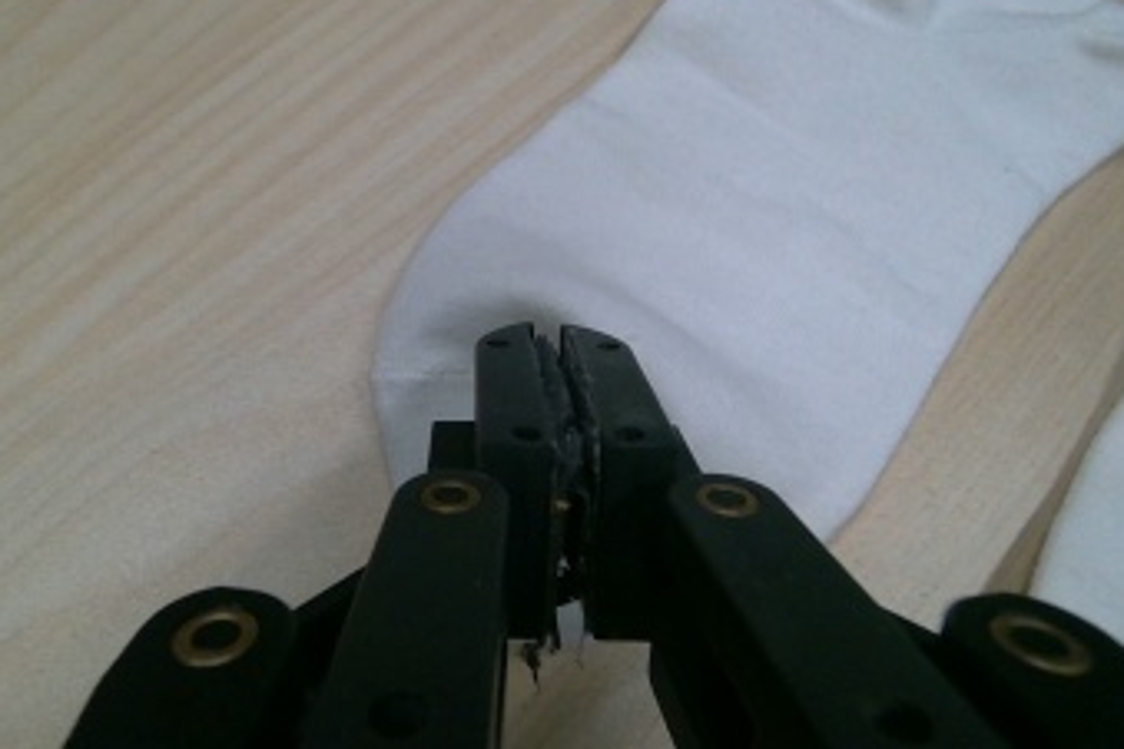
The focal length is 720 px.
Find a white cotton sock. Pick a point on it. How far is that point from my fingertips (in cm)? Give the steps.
Where the fingertips would meet: pixel (549, 399), depth ~ 11.4 cm
White cotton sock: pixel (764, 210), depth ~ 13.5 cm
Ahead = object depth - fingertip depth = 13.5 - 11.4 = 2.1 cm
Right of the fingertips ~ 4.2 cm
Down from the fingertips ~ -3.4 cm
Total distance = sqrt(ahead**2 + right**2 + down**2) = sqrt(2.1**2 + 4.2**2 + (-3.4)**2) = 5.8 cm
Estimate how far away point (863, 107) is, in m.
0.144
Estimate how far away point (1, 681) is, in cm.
10.1
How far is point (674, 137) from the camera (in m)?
0.140
